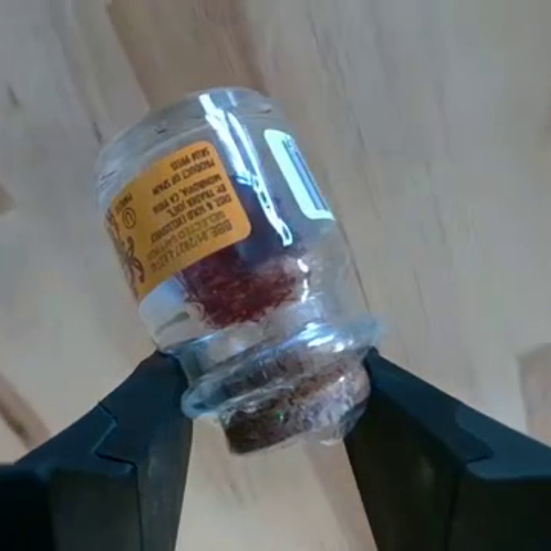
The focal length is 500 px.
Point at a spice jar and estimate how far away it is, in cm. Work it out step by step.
Pixel: (225, 231)
Endpoints: (167, 108), (313, 437)
Apparent size = √((313 − 167)² + (437 − 108)²) = 360 px
Physical size ≈ 6.3 cm
Distance = focal length × physical size ÷ apparent size = 500 × 6.3 ÷ 360 = 8.8 cm
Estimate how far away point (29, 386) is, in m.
0.160
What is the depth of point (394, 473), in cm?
7.6
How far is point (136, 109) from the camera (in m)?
0.129
